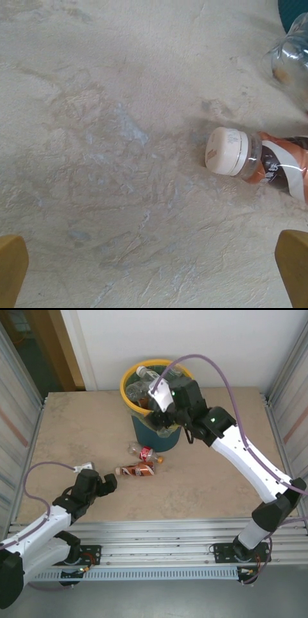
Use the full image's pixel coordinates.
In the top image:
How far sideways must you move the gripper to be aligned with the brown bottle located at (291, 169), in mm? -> Right 91 millimetres
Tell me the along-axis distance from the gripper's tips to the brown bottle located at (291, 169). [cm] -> 7.0 centimetres
